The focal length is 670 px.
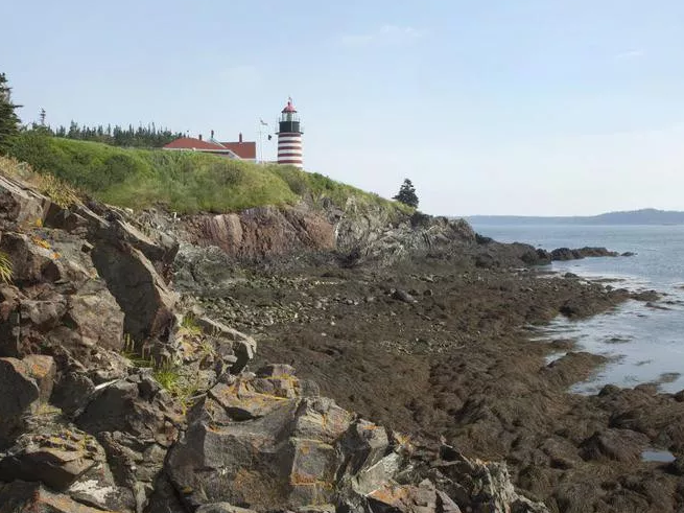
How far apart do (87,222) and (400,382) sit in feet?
45.5

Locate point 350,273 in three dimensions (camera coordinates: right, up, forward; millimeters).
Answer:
(574, -1176, 47023)

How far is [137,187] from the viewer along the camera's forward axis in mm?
46783

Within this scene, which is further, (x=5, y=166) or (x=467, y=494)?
(x=5, y=166)

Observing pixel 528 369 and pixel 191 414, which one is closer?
pixel 191 414

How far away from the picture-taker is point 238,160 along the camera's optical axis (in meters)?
58.5

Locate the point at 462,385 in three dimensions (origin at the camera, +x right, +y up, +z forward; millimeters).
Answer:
(4200, -4504, 23623)

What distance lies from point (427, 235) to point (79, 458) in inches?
2278

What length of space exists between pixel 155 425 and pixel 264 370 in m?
2.61

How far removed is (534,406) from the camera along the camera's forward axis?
2157 cm

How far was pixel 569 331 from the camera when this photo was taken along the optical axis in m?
35.5

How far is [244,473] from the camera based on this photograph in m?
9.46

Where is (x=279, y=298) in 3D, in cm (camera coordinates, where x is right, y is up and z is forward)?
(-334, -223, 3565)

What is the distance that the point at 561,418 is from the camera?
21.0 m

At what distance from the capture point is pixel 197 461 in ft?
31.1

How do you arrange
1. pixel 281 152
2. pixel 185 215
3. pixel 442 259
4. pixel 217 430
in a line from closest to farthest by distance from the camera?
1. pixel 217 430
2. pixel 185 215
3. pixel 442 259
4. pixel 281 152

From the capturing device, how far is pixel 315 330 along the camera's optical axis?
29470 millimetres

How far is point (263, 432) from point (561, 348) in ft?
77.8

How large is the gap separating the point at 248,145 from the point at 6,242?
67622 mm

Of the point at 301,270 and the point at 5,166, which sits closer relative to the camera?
the point at 5,166

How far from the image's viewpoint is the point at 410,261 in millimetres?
57158

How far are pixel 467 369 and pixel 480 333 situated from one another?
7.68 meters

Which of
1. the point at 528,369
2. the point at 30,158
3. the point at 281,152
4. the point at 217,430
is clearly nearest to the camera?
the point at 217,430
